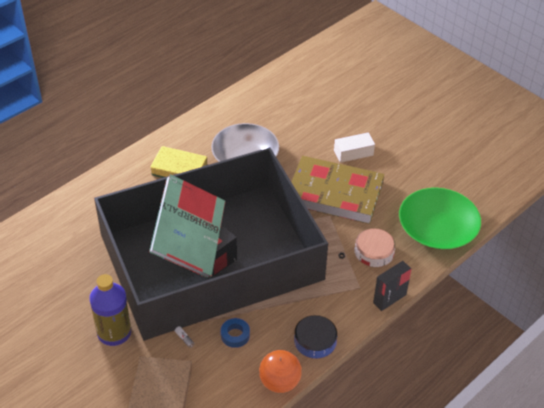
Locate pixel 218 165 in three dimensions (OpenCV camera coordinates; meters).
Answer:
(-0.115, -0.084, 2.066)

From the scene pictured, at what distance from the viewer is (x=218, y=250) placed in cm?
195.6

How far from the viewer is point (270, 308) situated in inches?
76.93

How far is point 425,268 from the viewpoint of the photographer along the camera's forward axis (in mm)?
2031

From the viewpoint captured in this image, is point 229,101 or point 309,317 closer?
point 309,317

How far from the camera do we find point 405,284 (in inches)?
76.49

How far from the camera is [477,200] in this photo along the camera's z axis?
2.166 meters

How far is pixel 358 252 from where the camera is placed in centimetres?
202.7

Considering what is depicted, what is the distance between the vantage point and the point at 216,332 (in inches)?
75.31

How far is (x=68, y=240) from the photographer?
2.071m

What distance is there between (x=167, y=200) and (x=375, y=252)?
0.450m

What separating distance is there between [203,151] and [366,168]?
1.272 feet

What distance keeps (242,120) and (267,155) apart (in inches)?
10.10

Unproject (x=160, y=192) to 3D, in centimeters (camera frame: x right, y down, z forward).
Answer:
(-24.1, -2.5, 205.2)

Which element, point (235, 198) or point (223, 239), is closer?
point (223, 239)

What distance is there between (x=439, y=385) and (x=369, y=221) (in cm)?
91.2

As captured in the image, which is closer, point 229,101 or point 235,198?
point 235,198

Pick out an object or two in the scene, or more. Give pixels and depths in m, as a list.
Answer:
- can (315, 337): 1.867 m
- bowl (439, 218): 2.123 m
